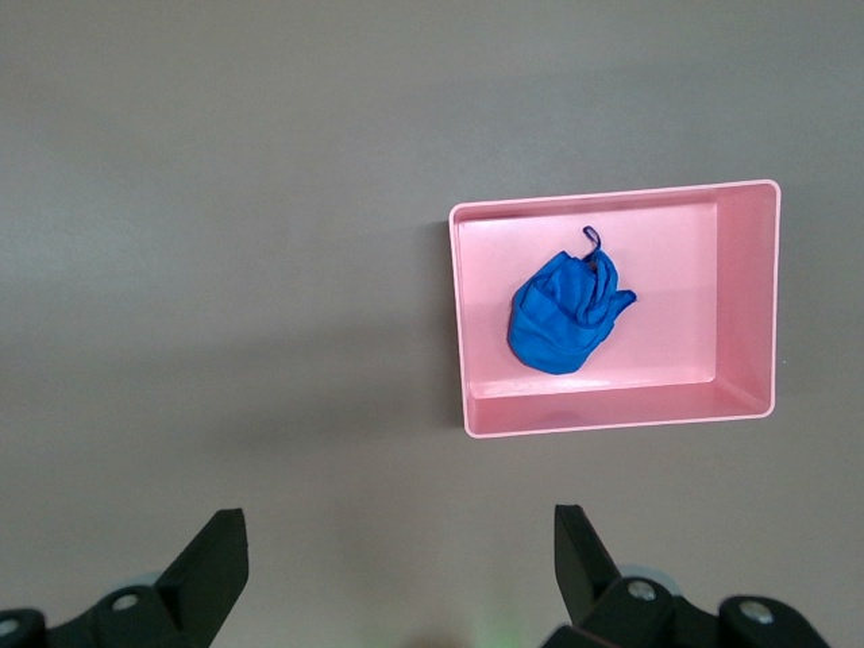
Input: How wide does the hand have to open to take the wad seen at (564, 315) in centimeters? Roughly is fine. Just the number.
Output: 11
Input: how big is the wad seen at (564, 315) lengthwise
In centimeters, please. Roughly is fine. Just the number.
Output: 15
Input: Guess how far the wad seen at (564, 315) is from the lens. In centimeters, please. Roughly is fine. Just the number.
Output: 60
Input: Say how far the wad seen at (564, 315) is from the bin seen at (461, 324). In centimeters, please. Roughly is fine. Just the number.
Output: 13
